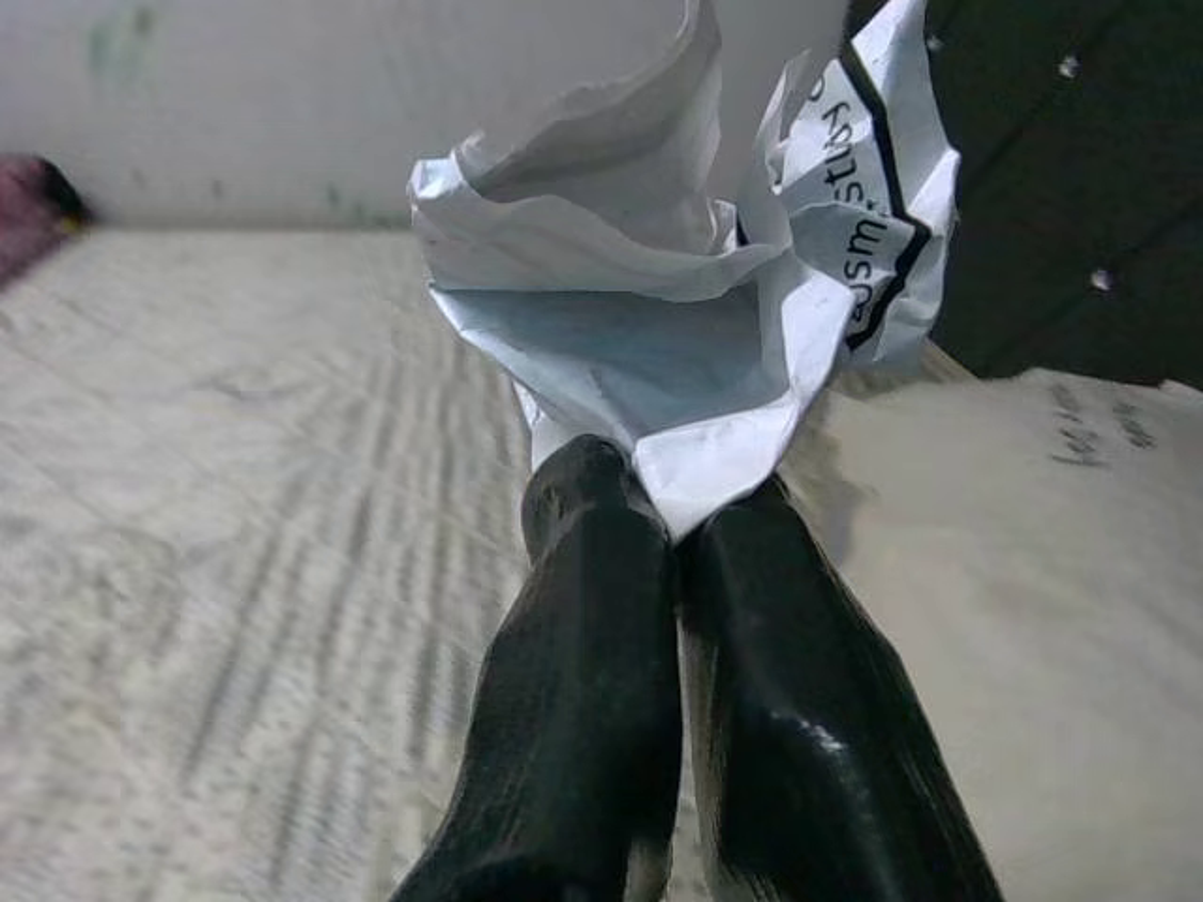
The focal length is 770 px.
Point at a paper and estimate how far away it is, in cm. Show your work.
Position in the image: (662, 318)
Opposite edges: (510, 373), (937, 117)
Apparent span = sqrt((937 - 510)^2 + (373 - 117)^2) = 498 px
True span: about 6.7 cm
Depth = focal length * true span / apparent span = 770 * 6.7 / 498 = 10.4 cm
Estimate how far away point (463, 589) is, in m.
0.61
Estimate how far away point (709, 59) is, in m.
0.10
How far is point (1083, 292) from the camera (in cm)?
77.8
